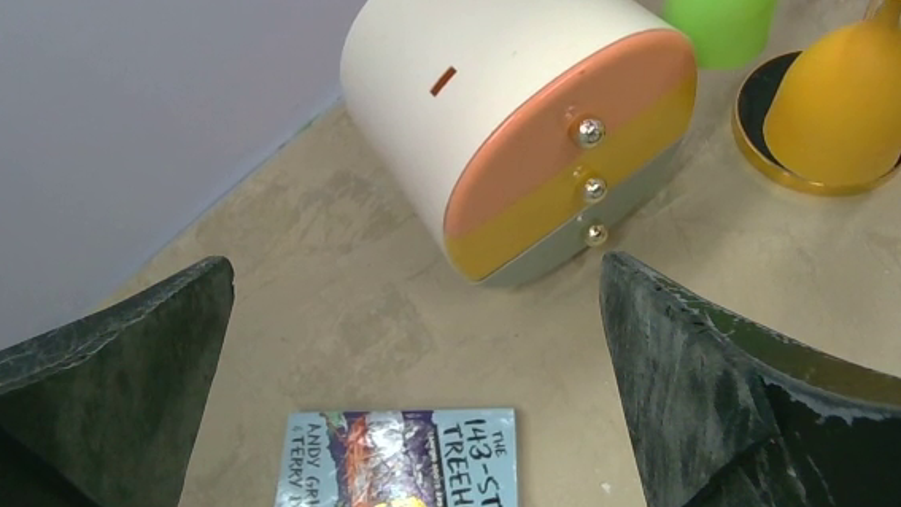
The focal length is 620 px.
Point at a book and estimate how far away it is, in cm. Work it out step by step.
Location: (382, 476)
Endpoints: (280, 474), (515, 474)
Apparent size = 515 - 280 = 235 px
Actual size ≈ 19.6 cm
Distance from the camera = focal length · actual size / apparent size = 620 · 19.6 / 235 = 51.7 cm
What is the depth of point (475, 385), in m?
0.535
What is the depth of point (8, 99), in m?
0.501
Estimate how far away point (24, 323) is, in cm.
62.9
